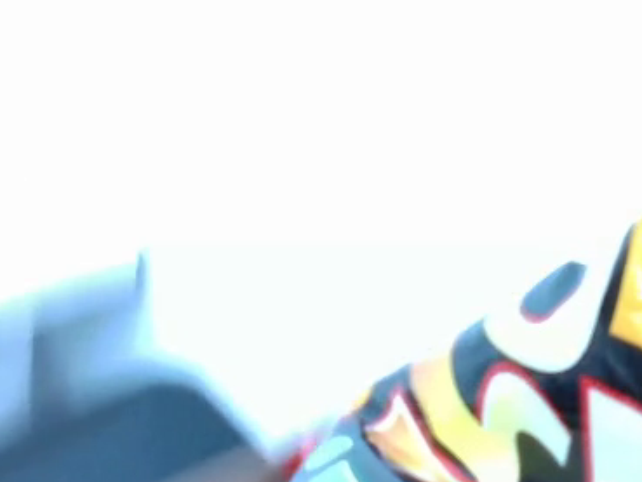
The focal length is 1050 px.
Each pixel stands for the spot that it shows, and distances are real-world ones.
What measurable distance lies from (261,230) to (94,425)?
16.0cm

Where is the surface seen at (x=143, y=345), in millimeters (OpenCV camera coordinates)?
(-131, 77, 794)

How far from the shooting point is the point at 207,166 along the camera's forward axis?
69.9 centimetres

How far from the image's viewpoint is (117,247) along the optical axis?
772 millimetres

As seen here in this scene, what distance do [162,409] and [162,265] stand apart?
11.3 cm

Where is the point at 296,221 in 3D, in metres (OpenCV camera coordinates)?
(-0.015, -0.012, 0.647)

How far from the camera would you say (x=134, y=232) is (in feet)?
2.52

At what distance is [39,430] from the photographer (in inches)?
26.18

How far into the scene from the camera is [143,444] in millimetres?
671

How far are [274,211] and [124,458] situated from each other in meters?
0.18

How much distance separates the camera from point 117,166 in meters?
0.75

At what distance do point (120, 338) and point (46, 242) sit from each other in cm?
9.8

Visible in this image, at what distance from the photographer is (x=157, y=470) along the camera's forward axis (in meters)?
0.66

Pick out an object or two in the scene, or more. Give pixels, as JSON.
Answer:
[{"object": "yellow snack bag", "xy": [575, 453]}]

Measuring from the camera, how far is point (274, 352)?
0.69 metres
